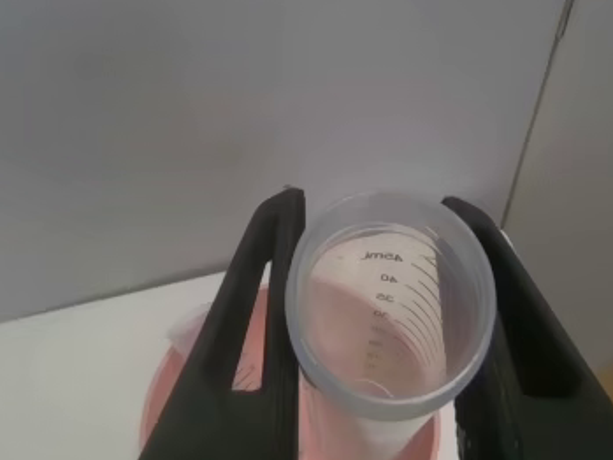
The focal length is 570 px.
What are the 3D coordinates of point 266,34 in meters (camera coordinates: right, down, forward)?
(-0.018, -0.090, 0.266)

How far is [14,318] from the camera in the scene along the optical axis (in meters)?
0.417

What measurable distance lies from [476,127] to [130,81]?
203mm

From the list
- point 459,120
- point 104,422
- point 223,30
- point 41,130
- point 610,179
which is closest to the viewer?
point 223,30

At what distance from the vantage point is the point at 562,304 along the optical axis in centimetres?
63.8

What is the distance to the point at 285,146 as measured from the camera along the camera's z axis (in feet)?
1.078

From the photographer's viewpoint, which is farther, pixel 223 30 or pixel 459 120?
pixel 459 120

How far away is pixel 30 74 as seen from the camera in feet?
0.844

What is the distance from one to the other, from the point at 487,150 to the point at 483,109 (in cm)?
4.0

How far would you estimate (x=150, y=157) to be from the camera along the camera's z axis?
0.313m

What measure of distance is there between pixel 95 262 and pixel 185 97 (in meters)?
0.153

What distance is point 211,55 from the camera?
26.9cm

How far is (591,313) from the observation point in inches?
27.39

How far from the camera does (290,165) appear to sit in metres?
0.342

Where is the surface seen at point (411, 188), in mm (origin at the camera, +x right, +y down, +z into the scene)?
(72, -28, 388)

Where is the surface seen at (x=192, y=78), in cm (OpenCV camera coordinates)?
(-5.5, -7.3, 27.7)

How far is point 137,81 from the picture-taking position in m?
0.272

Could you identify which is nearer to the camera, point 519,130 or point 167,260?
point 519,130

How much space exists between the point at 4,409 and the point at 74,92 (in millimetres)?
234

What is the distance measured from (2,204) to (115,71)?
0.114 m

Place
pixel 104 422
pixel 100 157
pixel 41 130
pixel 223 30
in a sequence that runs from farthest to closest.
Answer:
pixel 104 422 > pixel 100 157 > pixel 41 130 > pixel 223 30

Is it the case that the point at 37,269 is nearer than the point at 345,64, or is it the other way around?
the point at 345,64

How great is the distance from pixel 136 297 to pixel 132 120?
168mm
